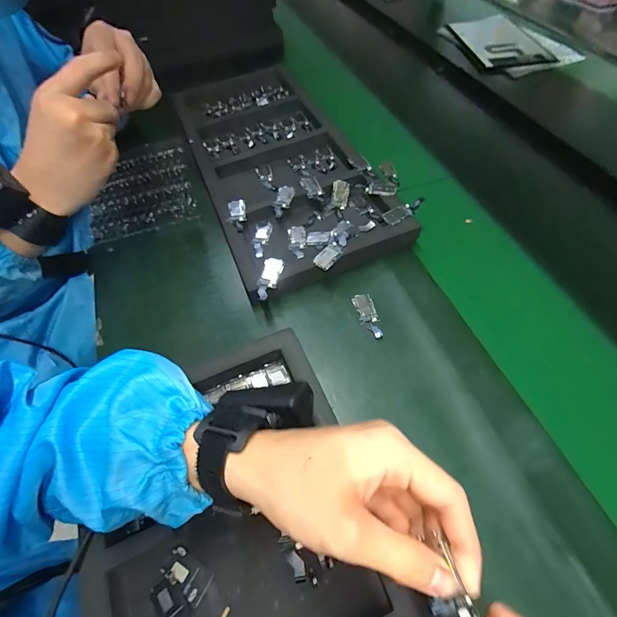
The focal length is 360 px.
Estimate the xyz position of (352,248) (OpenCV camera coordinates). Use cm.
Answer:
(5.2, -7.0, 42.8)

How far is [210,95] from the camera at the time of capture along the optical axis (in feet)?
2.298

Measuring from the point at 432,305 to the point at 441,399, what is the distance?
111 millimetres

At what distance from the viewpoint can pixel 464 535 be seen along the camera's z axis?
0.188 m

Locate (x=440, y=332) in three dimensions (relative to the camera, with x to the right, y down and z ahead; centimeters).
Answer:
(14.3, 2.6, 39.6)

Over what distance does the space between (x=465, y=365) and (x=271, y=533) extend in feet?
0.782

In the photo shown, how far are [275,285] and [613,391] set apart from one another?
395 millimetres

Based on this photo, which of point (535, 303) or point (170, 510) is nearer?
point (170, 510)

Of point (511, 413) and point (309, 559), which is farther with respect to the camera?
point (511, 413)

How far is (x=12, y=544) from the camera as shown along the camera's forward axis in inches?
9.81

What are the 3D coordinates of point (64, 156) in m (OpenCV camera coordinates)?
(-0.218, -0.136, 0.327)

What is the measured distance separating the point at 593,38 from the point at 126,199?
130.1cm

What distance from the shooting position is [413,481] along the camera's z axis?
0.635ft

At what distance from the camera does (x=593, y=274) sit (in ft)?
2.587

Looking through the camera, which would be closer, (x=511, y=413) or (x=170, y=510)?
(x=170, y=510)

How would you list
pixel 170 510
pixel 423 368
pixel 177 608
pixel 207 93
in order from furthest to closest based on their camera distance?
pixel 207 93 > pixel 423 368 > pixel 177 608 > pixel 170 510

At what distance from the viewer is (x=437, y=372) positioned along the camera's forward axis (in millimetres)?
371

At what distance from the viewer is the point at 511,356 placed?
1.485 ft

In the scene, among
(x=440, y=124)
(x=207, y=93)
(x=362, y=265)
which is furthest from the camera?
(x=440, y=124)

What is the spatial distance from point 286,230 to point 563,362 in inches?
14.76

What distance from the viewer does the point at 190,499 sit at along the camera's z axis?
0.232 metres

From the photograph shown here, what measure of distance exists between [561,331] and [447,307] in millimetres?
151

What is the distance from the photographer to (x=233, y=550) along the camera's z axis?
0.945 ft
